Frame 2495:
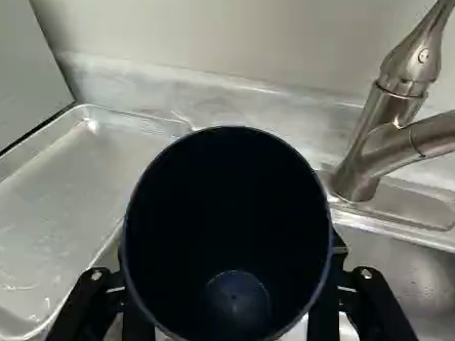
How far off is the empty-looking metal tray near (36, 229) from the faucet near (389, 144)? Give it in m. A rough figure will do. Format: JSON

{"result_m": 0.40}

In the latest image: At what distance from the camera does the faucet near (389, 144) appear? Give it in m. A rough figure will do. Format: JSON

{"result_m": 0.23}

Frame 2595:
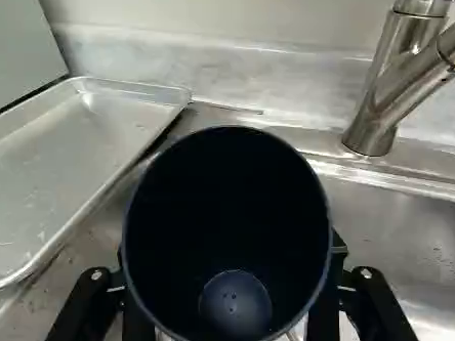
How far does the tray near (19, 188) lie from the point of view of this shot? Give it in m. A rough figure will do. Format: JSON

{"result_m": 0.27}

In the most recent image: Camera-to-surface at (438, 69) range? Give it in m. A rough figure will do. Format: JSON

{"result_m": 0.17}

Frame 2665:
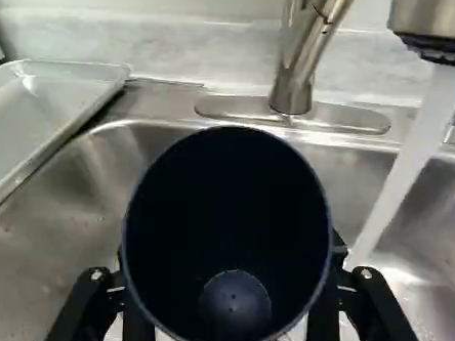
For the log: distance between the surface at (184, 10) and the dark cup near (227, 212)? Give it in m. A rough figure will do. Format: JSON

{"result_m": 0.35}

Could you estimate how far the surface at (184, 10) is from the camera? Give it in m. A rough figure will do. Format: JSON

{"result_m": 0.36}

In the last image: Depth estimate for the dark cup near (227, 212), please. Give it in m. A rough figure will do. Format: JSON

{"result_m": 0.15}

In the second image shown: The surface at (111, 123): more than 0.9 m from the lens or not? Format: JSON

{"result": false}

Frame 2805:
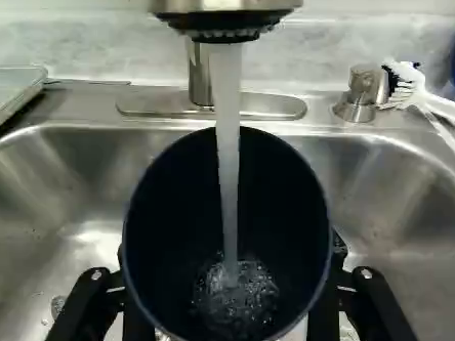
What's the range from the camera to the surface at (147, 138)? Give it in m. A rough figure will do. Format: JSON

{"result_m": 0.31}

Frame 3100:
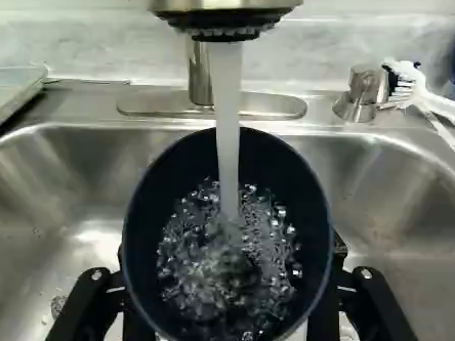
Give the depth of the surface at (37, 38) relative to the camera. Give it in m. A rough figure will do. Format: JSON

{"result_m": 0.36}

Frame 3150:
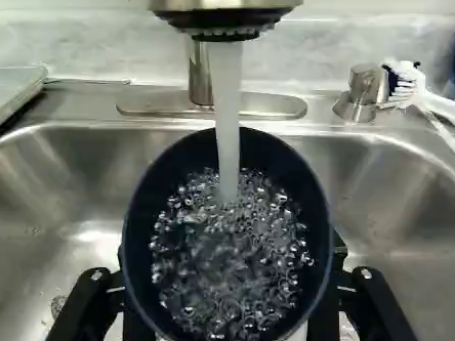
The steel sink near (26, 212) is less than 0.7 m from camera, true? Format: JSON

{"result": true}

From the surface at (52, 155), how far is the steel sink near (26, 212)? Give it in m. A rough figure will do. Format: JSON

{"result_m": 0.09}

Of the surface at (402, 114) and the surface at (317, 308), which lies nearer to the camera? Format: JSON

{"result": "surface at (317, 308)"}

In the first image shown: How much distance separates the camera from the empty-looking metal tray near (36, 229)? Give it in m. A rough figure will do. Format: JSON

{"result_m": 0.30}

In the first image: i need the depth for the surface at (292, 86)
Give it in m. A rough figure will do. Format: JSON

{"result_m": 0.36}

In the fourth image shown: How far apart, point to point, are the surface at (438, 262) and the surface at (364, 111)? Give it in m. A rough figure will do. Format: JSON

{"result_m": 0.19}

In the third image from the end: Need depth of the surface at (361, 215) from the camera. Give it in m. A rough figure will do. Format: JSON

{"result_m": 0.35}

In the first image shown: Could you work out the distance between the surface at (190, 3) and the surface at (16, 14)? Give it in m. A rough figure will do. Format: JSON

{"result_m": 0.23}

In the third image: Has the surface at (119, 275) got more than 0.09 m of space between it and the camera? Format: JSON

{"result": true}

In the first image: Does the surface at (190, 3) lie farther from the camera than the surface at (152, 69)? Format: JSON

{"result": false}

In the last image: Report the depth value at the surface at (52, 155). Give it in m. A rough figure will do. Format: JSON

{"result_m": 0.33}

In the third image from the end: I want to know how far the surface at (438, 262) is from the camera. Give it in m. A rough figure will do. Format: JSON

{"result_m": 0.26}

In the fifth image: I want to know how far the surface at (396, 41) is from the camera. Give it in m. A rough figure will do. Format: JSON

{"result_m": 0.34}

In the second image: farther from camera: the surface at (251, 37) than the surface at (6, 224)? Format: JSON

{"result": true}

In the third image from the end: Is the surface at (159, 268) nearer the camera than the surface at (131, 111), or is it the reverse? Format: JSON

{"result": "surface at (159, 268)"}

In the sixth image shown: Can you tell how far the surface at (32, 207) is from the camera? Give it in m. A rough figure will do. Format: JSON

{"result_m": 0.34}

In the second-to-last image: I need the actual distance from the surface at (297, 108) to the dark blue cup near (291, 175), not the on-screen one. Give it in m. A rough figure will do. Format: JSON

{"result_m": 0.23}

